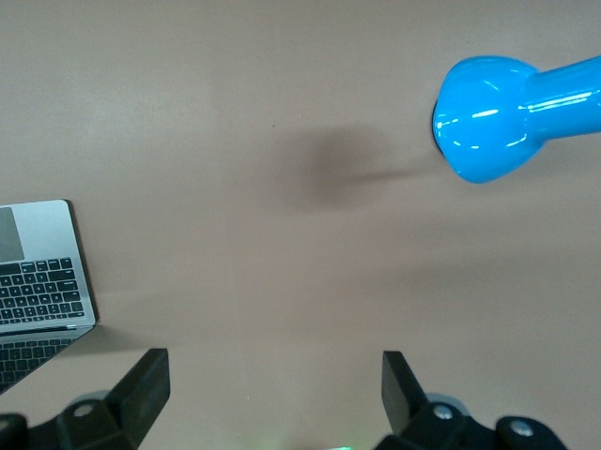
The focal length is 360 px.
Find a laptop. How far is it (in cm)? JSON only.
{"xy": [47, 307], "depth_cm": 58.6}
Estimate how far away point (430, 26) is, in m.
0.53
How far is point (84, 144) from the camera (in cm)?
54.5
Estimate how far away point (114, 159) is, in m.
0.55
